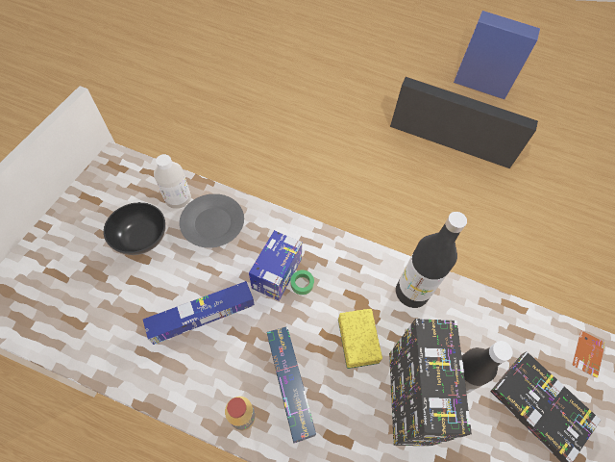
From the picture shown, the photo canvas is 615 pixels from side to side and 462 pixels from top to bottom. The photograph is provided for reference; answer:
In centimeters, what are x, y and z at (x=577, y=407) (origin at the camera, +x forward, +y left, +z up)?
(81.3, -51.6, -33.8)

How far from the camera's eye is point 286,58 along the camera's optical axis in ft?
8.005

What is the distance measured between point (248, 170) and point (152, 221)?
3.516ft

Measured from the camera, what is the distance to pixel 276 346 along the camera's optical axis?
0.844 metres

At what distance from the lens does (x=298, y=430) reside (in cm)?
77.1

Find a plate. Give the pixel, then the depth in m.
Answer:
(211, 220), 1.019 m

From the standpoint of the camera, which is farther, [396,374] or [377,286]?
[377,286]

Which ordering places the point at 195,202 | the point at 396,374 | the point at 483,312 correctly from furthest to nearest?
the point at 195,202
the point at 483,312
the point at 396,374

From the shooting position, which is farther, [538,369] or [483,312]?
[483,312]

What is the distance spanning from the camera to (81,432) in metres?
1.483

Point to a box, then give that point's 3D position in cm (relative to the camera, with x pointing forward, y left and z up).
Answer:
(546,407), at (81.2, -45.5, -33.6)

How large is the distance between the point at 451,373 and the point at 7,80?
2.526m

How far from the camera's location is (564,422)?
80.0 cm

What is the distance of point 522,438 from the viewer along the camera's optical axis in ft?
2.652

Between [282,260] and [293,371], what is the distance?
8.41 inches

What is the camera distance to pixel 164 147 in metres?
2.090

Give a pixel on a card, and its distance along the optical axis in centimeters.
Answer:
(588,354), 89.1 centimeters

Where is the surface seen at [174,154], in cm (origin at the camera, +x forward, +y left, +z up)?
(207.3, 61.3, 35.3)

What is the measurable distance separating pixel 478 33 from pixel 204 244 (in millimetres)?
1859

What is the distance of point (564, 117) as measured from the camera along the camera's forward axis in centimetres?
230.3
